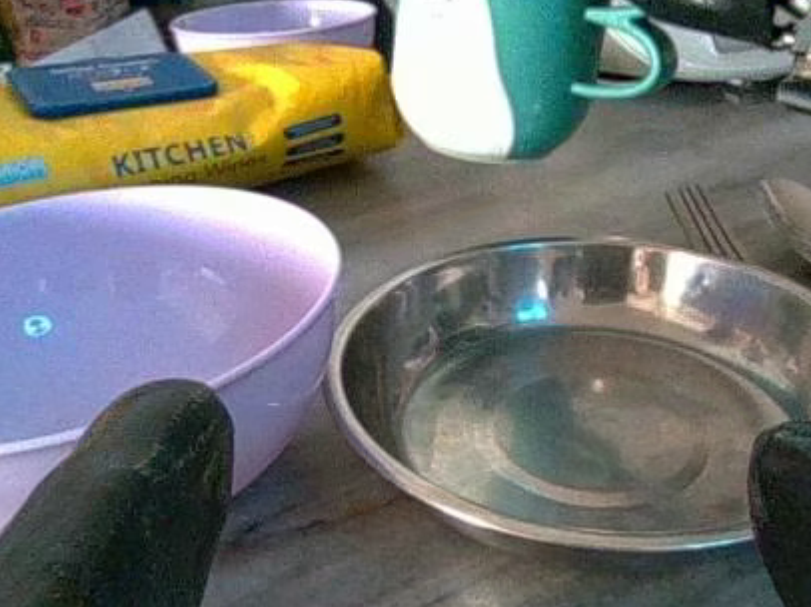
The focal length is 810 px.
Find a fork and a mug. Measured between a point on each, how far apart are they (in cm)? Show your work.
Fork: at (696, 216), depth ≈ 37.9 cm
Mug: at (504, 16), depth ≈ 24.7 cm
Offset across the image ≈ 10.6 cm
Depth offset = 37.9 − 24.7 = 13.2 cm
Straight-line distance = √(offset across the image² + depth offset²) = √(10.6² + 13.2²) = 16.9 cm
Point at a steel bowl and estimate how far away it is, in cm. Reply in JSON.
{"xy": [562, 392], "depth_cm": 25.3}
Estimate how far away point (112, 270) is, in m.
0.247
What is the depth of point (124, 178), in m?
0.355
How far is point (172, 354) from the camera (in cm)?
23.7
